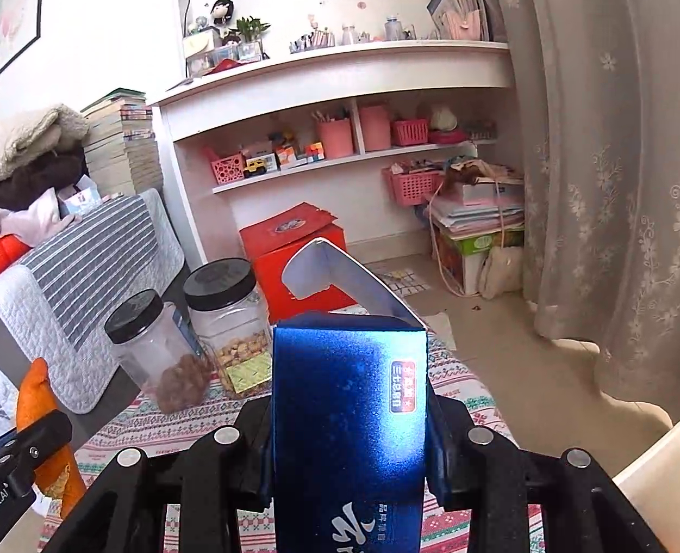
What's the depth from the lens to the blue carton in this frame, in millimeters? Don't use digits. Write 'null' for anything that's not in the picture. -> eighty millimetres
